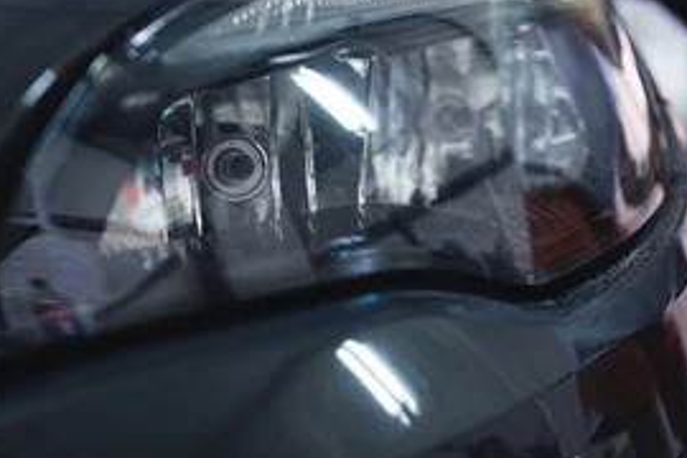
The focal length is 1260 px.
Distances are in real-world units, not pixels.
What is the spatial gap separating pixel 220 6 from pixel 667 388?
28 cm

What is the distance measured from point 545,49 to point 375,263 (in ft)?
0.56

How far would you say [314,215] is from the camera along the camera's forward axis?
22.9 inches

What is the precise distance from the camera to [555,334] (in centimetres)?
58

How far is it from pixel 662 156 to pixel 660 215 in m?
0.06

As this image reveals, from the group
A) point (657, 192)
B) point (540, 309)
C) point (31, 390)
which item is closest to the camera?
point (31, 390)

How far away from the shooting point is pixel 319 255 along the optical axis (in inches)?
22.5

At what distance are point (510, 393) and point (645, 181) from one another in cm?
21

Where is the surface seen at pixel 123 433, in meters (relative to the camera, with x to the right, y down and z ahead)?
(-0.09, 0.08, 0.50)

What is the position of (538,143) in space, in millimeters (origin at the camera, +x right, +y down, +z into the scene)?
(99, -43, 639)

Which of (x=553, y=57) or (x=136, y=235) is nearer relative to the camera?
(x=136, y=235)

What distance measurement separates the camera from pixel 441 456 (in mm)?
529

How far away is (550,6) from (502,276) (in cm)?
17

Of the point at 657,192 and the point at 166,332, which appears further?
the point at 657,192

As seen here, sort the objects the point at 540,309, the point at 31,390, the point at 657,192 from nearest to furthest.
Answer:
1. the point at 31,390
2. the point at 540,309
3. the point at 657,192

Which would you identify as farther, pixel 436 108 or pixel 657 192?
pixel 657 192

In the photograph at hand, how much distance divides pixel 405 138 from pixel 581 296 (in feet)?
0.37

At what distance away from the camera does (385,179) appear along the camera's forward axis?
597 millimetres

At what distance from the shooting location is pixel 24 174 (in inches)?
20.8

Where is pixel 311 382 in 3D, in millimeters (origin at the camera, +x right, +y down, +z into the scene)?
(-13, 63, 526)

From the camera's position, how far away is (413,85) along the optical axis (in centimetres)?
62

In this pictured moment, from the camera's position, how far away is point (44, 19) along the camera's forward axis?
22.2 inches

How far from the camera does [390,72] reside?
61 cm
